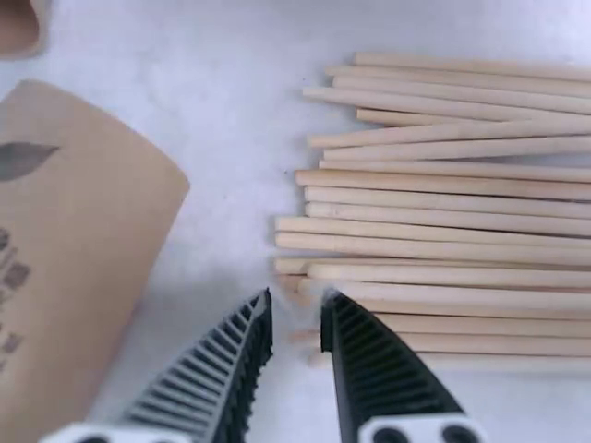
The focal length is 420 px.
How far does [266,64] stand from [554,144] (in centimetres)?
9.1

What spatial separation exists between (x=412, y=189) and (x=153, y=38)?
0.321ft

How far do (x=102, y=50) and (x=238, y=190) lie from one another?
0.067m

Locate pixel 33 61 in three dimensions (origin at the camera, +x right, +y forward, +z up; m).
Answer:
(-0.085, 0.142, 0.052)

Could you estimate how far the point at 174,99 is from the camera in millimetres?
138

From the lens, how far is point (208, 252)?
131mm

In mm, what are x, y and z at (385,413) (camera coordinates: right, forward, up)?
(19, 82, -38)

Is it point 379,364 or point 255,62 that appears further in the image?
point 255,62

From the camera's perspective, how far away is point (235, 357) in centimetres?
10.1

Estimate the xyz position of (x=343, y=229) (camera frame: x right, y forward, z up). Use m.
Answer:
(0.017, 0.123, -0.004)

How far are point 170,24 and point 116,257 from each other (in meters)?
0.087

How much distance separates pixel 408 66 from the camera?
0.132m

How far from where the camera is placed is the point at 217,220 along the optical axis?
0.132 meters

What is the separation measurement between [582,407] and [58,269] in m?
0.147

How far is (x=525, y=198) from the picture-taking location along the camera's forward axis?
0.410 ft

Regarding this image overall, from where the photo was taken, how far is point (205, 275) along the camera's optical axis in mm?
130

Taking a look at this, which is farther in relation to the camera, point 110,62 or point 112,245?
point 110,62

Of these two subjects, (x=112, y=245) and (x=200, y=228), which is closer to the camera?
(x=112, y=245)

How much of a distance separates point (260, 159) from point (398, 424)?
0.085 meters

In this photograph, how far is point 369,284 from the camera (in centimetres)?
12.2

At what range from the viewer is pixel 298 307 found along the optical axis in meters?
0.125
